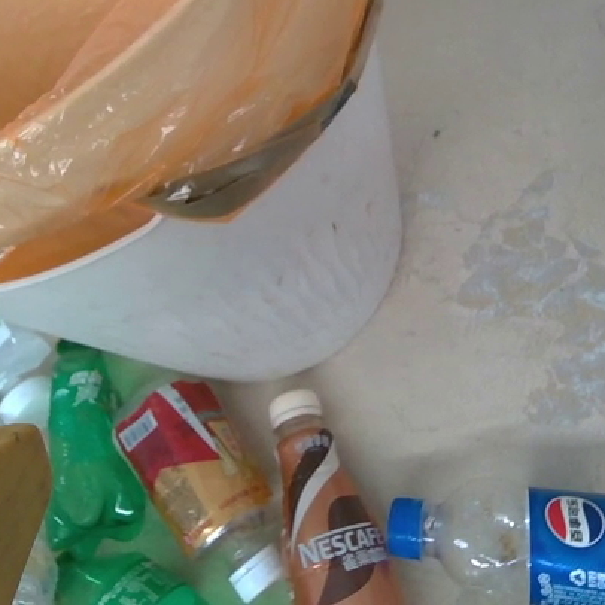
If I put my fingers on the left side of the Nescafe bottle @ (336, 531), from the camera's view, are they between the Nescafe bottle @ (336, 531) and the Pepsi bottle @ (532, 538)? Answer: No
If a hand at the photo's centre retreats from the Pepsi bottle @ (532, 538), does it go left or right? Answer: Left
